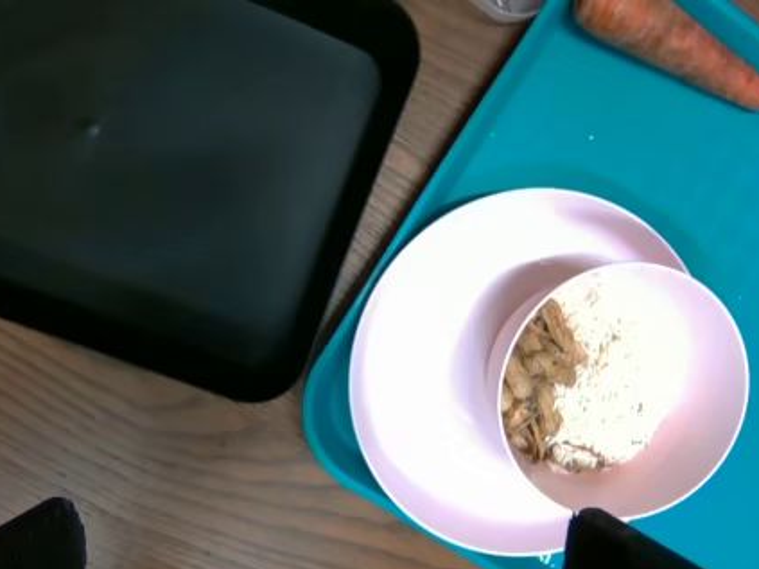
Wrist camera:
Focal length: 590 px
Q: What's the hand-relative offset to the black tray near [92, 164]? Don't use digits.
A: eleven centimetres to the left, two centimetres up and twenty-one centimetres forward
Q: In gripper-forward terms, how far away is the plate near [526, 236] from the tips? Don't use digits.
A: twenty-one centimetres
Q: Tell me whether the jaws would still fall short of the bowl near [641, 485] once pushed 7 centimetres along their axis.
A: yep
